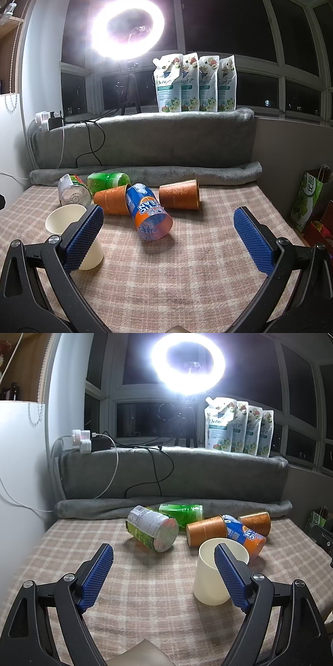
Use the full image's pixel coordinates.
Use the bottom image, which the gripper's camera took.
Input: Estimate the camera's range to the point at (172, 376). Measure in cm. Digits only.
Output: 42.4
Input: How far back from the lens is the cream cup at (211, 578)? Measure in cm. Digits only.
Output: 18.4
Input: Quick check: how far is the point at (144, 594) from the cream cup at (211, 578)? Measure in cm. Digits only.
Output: 12.4
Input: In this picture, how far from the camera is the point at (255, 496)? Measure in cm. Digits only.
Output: 50.9
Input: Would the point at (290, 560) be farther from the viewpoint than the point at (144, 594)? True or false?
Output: True
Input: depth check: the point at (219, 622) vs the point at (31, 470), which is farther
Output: point at (31, 470)
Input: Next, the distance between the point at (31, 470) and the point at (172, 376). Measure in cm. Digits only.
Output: 55.4
